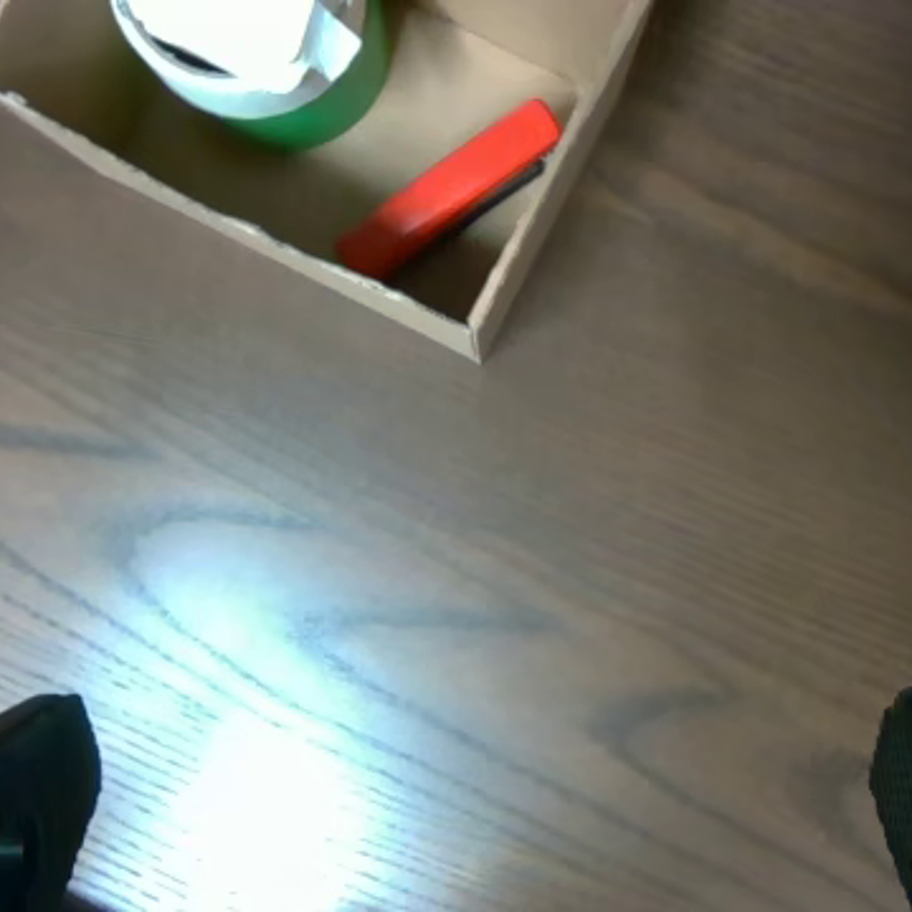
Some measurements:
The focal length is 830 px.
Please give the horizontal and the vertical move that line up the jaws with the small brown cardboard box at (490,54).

0.1 inches right and 3.2 inches up to line up with the small brown cardboard box.

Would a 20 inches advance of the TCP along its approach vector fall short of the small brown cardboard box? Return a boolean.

false

